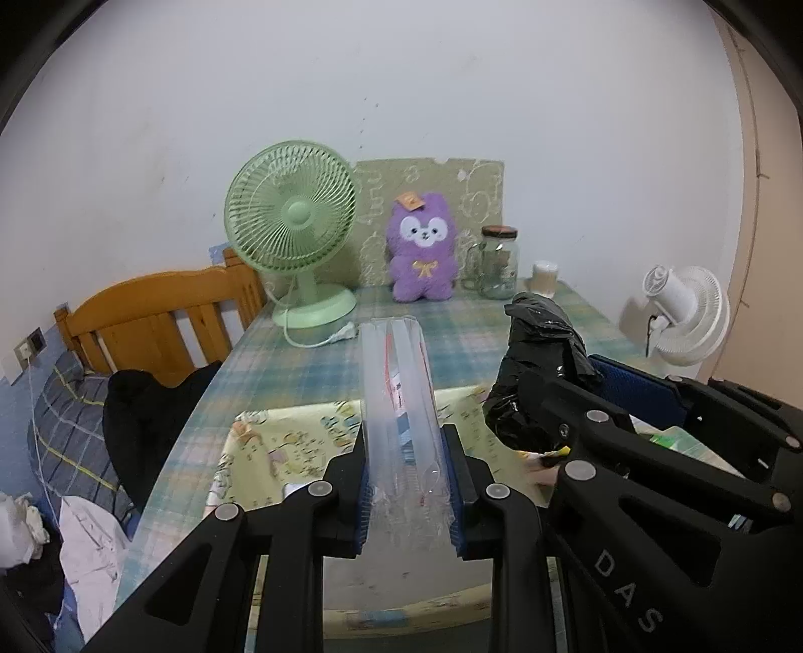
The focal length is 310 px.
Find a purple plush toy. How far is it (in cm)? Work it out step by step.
Position in the image: (422, 234)
Opposite edges: (389, 248), (453, 245)
Apparent size = sqrt((453 - 389)**2 + (248 - 245)**2) = 64 px
Actual size ~ 12.6 cm
Depth = focal length * actual size / apparent size = 310 * 12.6 / 64 = 61.0 cm
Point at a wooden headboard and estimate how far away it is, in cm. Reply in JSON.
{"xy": [140, 345], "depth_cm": 68.0}
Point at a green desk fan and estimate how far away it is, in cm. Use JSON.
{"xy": [288, 214], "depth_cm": 39.2}
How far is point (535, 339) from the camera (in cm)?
12.7
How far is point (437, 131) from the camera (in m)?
0.52
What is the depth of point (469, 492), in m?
0.07
